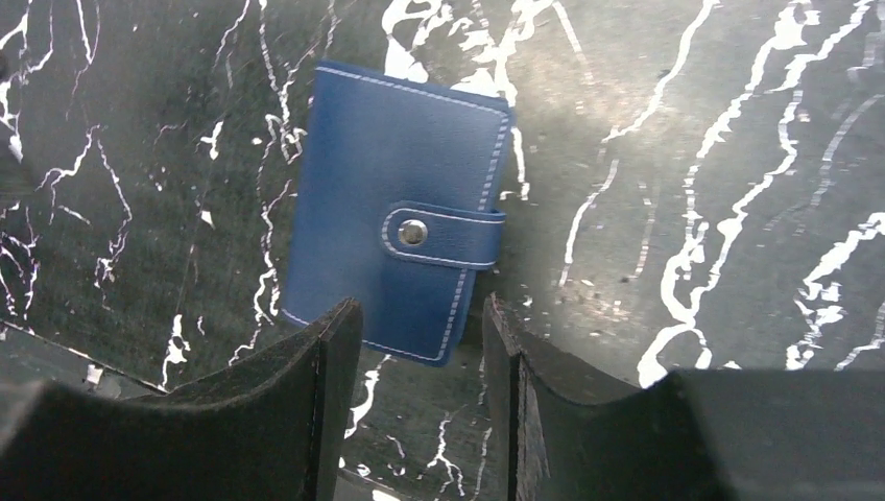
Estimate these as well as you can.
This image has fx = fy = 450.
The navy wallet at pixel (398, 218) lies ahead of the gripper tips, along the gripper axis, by 34 millimetres.
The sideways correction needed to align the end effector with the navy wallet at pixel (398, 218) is 8 millimetres left.
